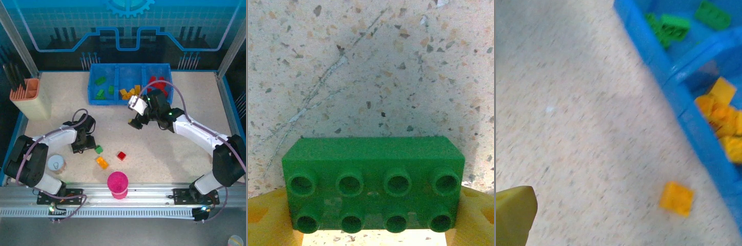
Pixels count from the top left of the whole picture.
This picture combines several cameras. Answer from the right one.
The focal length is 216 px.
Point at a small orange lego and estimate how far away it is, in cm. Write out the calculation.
Pixel: (676, 199)
Opposite edges: (662, 192), (692, 203)
Apparent size = sqrt((692 - 662)**2 + (203 - 192)**2) = 32 px
True size ~ 3.7 cm
Depth = focal length * true size / apparent size = 216 * 3.7 / 32 = 25.0 cm
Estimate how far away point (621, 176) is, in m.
0.257
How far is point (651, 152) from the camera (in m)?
0.280
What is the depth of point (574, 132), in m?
0.261
